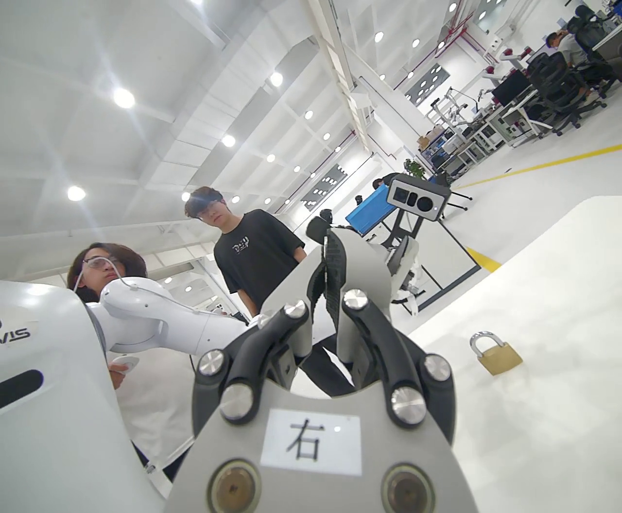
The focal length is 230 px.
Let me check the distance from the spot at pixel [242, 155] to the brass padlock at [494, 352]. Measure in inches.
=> 220 in
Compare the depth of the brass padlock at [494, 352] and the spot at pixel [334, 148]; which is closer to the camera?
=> The brass padlock at [494, 352]
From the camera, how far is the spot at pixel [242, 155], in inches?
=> 202 in
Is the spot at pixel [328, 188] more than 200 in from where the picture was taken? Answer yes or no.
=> Yes
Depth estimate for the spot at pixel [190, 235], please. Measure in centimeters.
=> 619 cm
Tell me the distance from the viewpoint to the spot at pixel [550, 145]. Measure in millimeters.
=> 3030 mm
